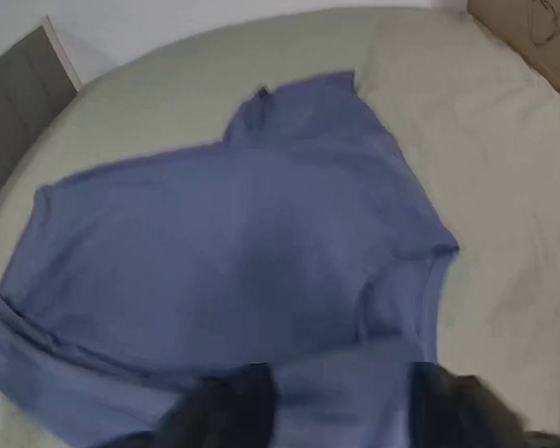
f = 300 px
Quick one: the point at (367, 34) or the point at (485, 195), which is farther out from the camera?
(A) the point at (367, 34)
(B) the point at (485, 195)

(A) the point at (367, 34)

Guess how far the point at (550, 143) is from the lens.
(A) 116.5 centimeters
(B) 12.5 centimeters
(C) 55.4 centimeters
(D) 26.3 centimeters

(D) 26.3 centimeters

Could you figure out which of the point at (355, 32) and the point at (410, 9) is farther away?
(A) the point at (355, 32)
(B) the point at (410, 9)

(B) the point at (410, 9)

